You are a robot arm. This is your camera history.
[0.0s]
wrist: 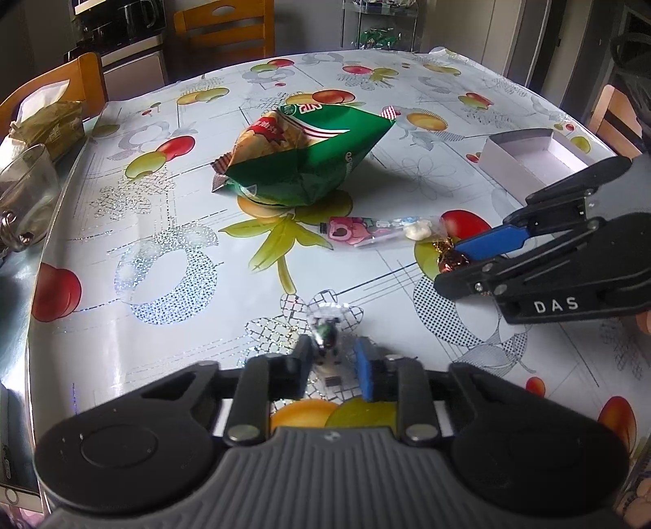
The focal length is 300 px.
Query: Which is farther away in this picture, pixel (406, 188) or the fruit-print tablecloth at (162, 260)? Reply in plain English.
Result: Of pixel (406, 188) and the fruit-print tablecloth at (162, 260), the one with the larger depth is pixel (406, 188).
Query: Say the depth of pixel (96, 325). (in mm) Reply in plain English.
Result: Measured from the camera, pixel (96, 325) is 167 millimeters away.
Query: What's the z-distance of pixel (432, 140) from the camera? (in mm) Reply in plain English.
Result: The camera sees pixel (432, 140) at a depth of 324 millimeters.
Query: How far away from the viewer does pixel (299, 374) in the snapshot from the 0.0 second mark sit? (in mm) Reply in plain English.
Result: Pixel (299, 374) in the snapshot from the 0.0 second mark has a depth from the camera of 105 millimeters.
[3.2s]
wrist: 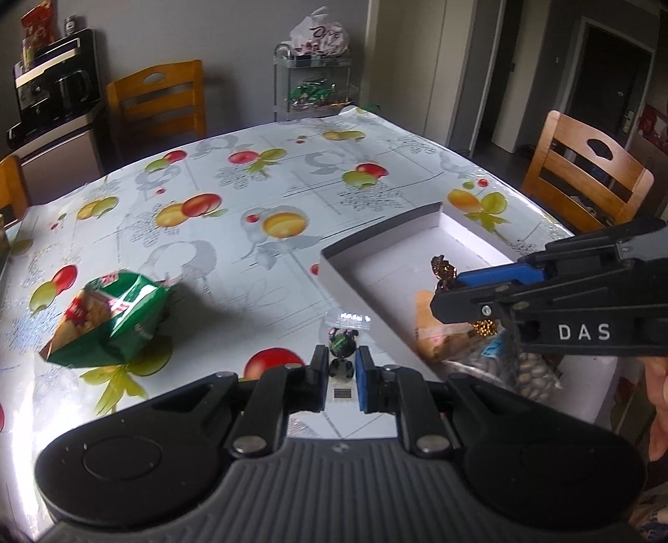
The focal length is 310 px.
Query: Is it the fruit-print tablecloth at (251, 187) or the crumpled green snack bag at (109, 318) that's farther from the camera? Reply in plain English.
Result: Measured from the camera, the farther of the fruit-print tablecloth at (251, 187) and the crumpled green snack bag at (109, 318) is the fruit-print tablecloth.
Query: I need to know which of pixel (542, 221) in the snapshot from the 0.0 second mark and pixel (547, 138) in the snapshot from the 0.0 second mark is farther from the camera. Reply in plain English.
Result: Of pixel (542, 221) in the snapshot from the 0.0 second mark and pixel (547, 138) in the snapshot from the 0.0 second mark, the one sitting further away is pixel (547, 138) in the snapshot from the 0.0 second mark.
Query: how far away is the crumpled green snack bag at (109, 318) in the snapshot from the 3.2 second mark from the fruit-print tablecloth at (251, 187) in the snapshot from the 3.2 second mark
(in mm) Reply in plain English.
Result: The distance of the fruit-print tablecloth at (251, 187) in the snapshot from the 3.2 second mark from the crumpled green snack bag at (109, 318) in the snapshot from the 3.2 second mark is about 306 millimeters.
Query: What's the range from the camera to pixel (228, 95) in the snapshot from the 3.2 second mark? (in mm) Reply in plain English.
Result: Pixel (228, 95) in the snapshot from the 3.2 second mark sits 1230 millimeters from the camera.
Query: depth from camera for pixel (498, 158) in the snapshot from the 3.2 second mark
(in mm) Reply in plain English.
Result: Along the camera's viewing axis, pixel (498, 158) in the snapshot from the 3.2 second mark is 2655 millimeters out.
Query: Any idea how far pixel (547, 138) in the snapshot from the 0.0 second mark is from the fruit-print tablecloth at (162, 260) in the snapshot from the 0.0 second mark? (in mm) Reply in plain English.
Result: The actual distance between pixel (547, 138) in the snapshot from the 0.0 second mark and the fruit-print tablecloth at (162, 260) in the snapshot from the 0.0 second mark is close to 507 millimeters.
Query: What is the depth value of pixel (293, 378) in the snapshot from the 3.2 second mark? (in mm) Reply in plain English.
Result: In camera coordinates, pixel (293, 378) in the snapshot from the 3.2 second mark has a depth of 103 millimeters.
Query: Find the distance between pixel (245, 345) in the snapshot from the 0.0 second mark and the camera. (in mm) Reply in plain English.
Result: The scene depth at pixel (245, 345) in the snapshot from the 0.0 second mark is 174 millimeters.
